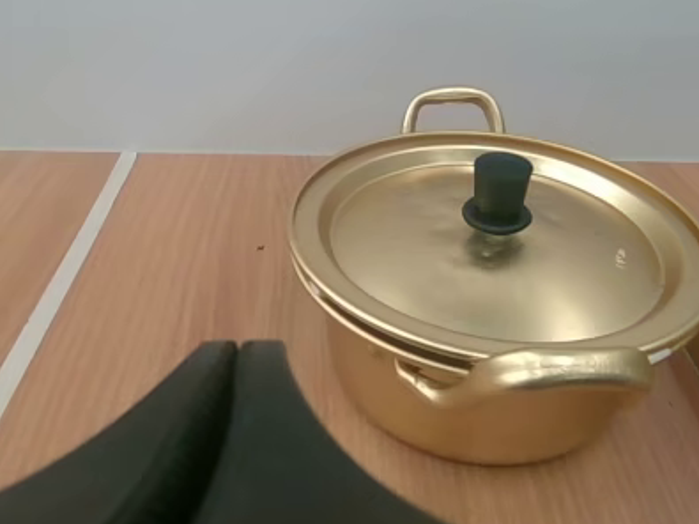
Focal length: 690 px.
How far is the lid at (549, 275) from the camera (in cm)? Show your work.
Real span ~ 16.5 cm
Edge pixels: (334, 159), (677, 344)
Apparent span = sqrt((677 - 334)**2 + (344 - 159)**2) = 390 px
Distance from the camera = focal length * real span / apparent span = 690 * 16.5 / 390 = 29.2 cm
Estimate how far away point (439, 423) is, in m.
0.254
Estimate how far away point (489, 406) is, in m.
0.233
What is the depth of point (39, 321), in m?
0.348
